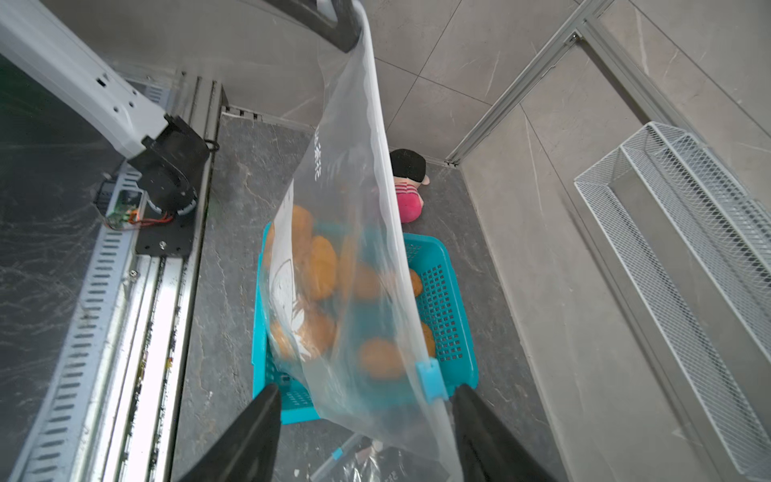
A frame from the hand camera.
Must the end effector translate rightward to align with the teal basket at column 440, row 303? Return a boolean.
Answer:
True
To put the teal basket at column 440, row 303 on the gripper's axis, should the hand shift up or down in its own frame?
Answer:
Down.
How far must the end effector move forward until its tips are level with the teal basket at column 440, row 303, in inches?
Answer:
13.9in.
